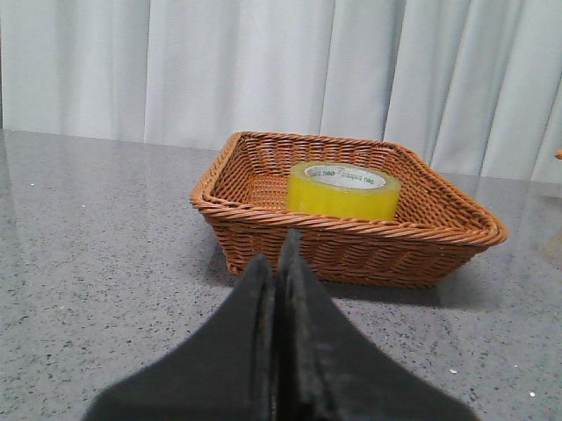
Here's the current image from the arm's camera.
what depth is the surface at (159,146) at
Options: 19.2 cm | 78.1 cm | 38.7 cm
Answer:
78.1 cm
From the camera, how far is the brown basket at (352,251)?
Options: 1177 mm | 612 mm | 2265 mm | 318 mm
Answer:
318 mm
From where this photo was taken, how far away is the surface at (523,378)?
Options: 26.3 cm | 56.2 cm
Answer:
26.3 cm
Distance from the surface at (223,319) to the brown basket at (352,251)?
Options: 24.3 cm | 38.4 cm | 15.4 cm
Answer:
24.3 cm
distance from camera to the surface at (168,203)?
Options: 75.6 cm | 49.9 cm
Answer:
49.9 cm
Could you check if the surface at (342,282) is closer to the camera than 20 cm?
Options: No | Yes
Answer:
No
